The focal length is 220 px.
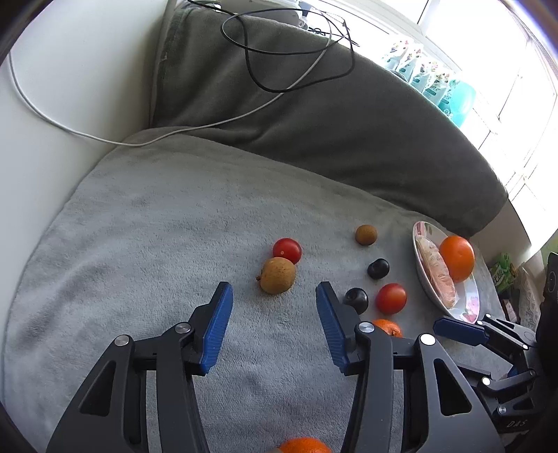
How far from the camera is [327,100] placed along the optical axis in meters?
0.25

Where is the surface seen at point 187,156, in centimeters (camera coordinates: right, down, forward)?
(-10.7, -9.1, 23.5)

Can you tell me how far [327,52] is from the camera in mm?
201

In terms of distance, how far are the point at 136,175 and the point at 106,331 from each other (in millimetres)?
163

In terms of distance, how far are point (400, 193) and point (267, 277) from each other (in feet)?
1.10

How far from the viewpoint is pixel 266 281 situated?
15.8cm

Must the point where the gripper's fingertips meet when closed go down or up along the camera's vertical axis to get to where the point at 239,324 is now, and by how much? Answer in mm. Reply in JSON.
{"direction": "down", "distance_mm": 31}

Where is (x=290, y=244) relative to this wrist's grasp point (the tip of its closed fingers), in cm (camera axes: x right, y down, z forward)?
(1.3, -2.4, 5.2)

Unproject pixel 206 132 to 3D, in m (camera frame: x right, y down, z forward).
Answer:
(-0.098, -0.143, 0.276)

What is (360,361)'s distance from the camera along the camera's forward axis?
0.206 ft

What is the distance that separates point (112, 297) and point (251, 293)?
108mm

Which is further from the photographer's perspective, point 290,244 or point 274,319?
point 290,244

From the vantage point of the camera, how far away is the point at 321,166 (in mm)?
333

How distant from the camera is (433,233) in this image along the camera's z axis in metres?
0.29

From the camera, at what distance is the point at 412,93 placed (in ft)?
0.73

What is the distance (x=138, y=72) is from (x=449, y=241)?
0.51 metres

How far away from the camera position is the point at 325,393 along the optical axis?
120 millimetres

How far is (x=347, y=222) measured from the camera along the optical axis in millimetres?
254

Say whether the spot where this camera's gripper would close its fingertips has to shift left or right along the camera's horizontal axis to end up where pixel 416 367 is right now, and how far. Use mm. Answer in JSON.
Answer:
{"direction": "right", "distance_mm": 53}

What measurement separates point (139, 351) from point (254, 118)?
30.7cm

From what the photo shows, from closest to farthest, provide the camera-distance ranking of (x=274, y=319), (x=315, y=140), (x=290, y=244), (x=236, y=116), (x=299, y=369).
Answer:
1. (x=299, y=369)
2. (x=274, y=319)
3. (x=290, y=244)
4. (x=236, y=116)
5. (x=315, y=140)

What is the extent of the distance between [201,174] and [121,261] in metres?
0.13

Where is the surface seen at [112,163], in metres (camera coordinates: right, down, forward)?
(-0.188, -0.079, 0.187)

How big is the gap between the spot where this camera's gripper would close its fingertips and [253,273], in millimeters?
45

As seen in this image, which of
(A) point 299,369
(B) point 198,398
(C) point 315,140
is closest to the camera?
(B) point 198,398

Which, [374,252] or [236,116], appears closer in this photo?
[374,252]

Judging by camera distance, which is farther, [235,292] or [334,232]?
[334,232]
